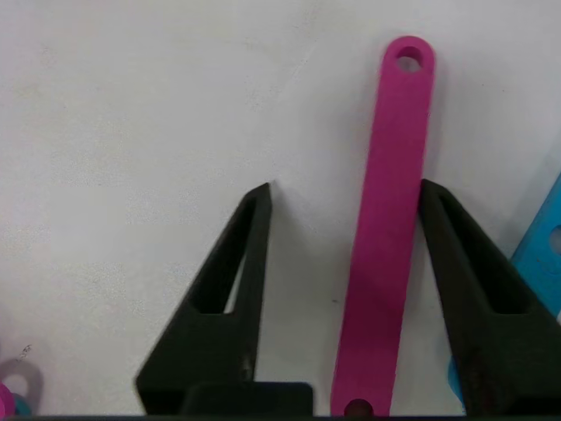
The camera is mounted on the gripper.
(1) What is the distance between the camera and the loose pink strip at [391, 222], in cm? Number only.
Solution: 11.5
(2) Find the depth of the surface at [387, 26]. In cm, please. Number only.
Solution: 12.8
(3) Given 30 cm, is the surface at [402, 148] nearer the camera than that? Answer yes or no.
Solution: Yes
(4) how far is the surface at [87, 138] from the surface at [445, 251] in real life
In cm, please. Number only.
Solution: 12.4
